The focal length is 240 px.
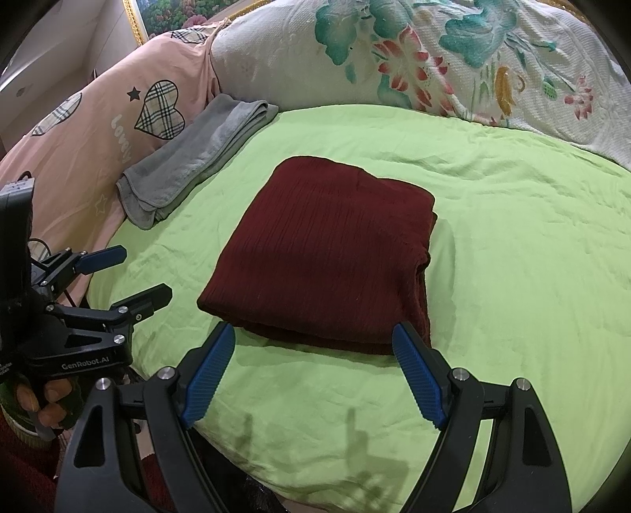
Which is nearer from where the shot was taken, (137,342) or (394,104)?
(137,342)

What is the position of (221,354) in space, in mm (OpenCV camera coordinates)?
(-43, 45, 102)

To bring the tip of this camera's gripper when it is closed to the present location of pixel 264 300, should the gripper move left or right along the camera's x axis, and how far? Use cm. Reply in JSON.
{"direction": "left", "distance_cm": 4.6}

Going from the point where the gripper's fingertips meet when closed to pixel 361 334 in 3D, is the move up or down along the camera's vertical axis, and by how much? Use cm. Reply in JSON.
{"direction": "down", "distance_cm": 2.8}

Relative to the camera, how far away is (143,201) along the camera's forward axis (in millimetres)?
477

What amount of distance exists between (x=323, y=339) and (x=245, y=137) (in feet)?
1.925

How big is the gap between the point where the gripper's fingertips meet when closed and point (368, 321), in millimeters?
86

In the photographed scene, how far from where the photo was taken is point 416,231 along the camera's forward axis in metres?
0.233

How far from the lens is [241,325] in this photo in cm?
25.9

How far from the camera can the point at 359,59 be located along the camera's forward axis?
1.430 feet

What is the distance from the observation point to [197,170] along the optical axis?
52.0 cm

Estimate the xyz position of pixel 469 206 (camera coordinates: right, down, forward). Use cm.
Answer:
(24.0, -7.9, 30.7)

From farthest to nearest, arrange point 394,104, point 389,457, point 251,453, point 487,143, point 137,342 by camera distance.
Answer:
point 394,104
point 487,143
point 137,342
point 251,453
point 389,457

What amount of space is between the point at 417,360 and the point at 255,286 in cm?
17.3

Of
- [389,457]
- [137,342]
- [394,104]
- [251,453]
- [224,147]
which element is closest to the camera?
[389,457]

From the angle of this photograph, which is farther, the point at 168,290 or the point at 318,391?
the point at 318,391

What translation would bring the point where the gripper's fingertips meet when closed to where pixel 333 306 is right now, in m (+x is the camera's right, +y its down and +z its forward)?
(0.017, 0.006, 0.082)

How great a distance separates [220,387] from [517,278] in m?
0.361

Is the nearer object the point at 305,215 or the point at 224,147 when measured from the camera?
the point at 305,215

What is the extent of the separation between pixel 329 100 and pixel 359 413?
69.3 centimetres

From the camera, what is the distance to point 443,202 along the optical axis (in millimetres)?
328

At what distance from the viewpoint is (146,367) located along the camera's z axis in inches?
10.49

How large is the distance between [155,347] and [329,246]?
0.282 metres

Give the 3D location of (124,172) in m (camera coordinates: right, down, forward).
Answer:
(-0.545, -0.250, 0.508)

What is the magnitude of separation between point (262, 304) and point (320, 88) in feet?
1.994

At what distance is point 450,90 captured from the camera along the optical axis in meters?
0.393

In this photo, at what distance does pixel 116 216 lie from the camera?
0.518 meters
